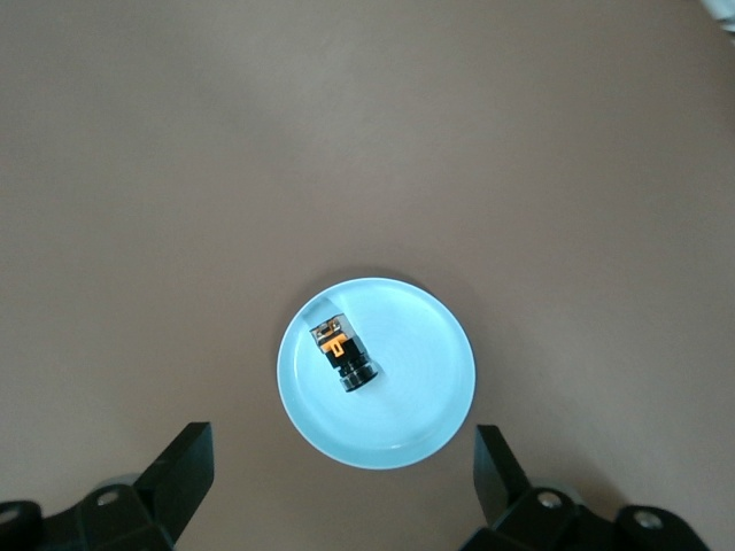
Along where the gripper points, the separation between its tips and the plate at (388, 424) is 26.4 cm.
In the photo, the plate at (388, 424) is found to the right of the gripper.
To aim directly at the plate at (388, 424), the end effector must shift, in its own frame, down.
